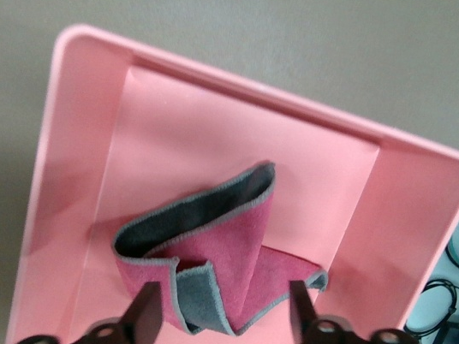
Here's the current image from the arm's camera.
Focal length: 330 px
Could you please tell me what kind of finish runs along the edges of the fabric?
Light grey-blue stitched edging

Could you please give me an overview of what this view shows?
A pink, straight-sided bin is seen from above with a folded pink and grey cloth lying inside it. Dark gripper fingers reach in from the bottom edge, and the bin rests on a plain grey surface. Some dark cable is visible at the lower right.

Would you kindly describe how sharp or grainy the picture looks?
The picture is slightly soft and a little grainy, but the main things are still easy to make out.

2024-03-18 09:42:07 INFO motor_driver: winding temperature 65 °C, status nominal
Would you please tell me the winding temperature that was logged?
The logged winding temperature was 65 °C.

